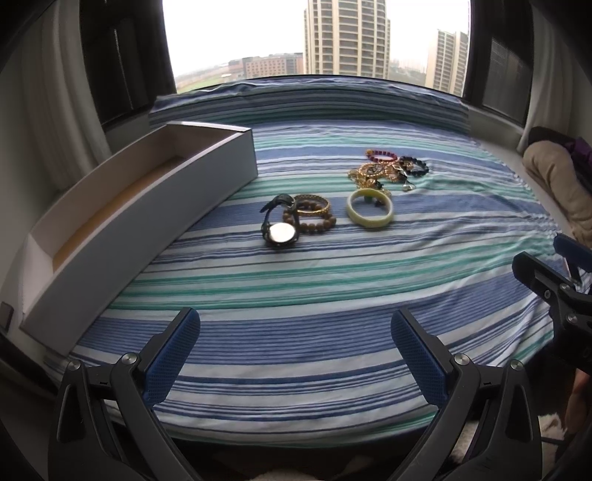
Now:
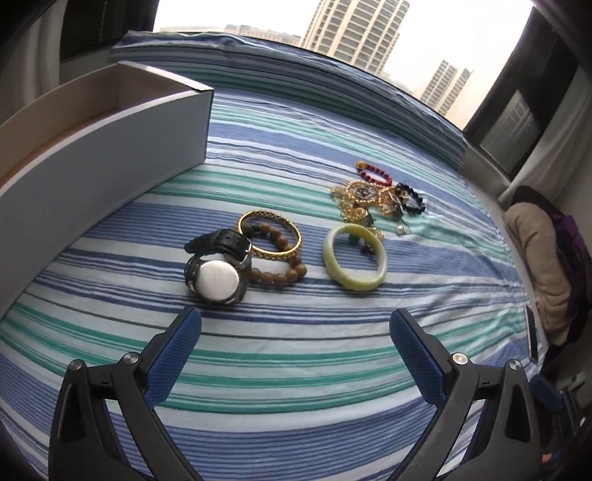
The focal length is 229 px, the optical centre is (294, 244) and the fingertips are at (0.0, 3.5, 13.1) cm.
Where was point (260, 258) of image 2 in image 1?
[304, 217]
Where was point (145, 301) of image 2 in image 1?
[238, 253]
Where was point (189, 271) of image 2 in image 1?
[264, 231]
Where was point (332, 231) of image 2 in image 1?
[350, 196]
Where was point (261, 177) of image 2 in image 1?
[298, 176]
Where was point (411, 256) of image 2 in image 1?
[418, 202]
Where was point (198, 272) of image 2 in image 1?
[269, 231]
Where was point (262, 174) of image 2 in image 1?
[299, 175]
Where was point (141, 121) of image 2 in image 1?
[206, 161]
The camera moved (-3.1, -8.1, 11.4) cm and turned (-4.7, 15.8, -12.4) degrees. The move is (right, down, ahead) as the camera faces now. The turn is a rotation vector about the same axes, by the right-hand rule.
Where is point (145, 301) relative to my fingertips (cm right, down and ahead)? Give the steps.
Match in image 1: (238, 253)
Lens distortion: too large to triangulate
Depth by eye ≈ 14.8 cm
Right of the camera ≈ -11.7 cm
Down from the camera ≈ 4.5 cm
From the fingertips = (right, down, depth) - fingertips = (-11.7, 4.5, 14.8) - (0.0, 3.5, 13.1) = (-11.7, 1.0, 1.7) cm
Would closing now pinch that exact spot? no
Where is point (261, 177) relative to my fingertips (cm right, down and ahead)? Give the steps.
Match in image 1: (298, 176)
Lens distortion: small
Corrected for the turn = (298, 176) rotated by (4.7, -15.8, 12.4) degrees = (251, 149)
Shift in y = 149 - 177 = -28 px
Pixels from centre = 149 - 244 = -95 px
Depth = (focal length * move down - pixels from centre * move ahead) / shift = (229 * (-8.1) - (-95) * 11.4) / (-28) = (-1854.9 - (-1083)) / (-28) = -771.9 / (-28) = 27.6 cm
Right of the camera ≈ -4.1 cm
Down from the camera ≈ -8.4 cm
From the fingertips = (right, down, depth) - fingertips = (-4.1, -8.4, 27.6) - (0.0, 3.5, 13.1) = (-4.1, -11.9, 14.5) cm
Would closing now pinch that exact spot? no
